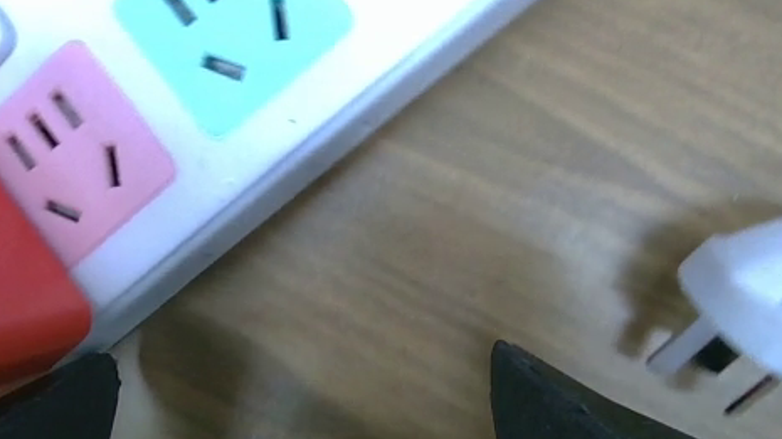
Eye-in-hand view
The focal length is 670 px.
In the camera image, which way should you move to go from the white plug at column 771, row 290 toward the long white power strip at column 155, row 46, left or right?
left
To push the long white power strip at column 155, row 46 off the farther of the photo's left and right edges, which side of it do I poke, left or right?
left
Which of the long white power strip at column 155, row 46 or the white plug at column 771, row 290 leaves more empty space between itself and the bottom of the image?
the long white power strip
